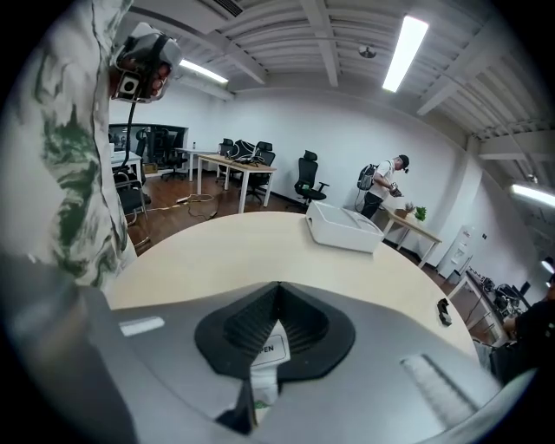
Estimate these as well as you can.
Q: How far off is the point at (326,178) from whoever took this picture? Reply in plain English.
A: The point at (326,178) appears at a camera distance of 2.58 meters.
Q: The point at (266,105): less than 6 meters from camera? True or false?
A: true
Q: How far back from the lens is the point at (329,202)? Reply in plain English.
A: The point at (329,202) sits 2.70 meters from the camera.
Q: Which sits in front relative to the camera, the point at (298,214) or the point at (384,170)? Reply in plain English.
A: Looking at the point at (298,214) and the point at (384,170), what sits nearer the lens is the point at (298,214).
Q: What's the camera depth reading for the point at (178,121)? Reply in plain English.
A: In camera coordinates, the point at (178,121) has a depth of 2.55 meters.
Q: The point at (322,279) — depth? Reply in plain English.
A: The point at (322,279) sits 0.28 meters from the camera.
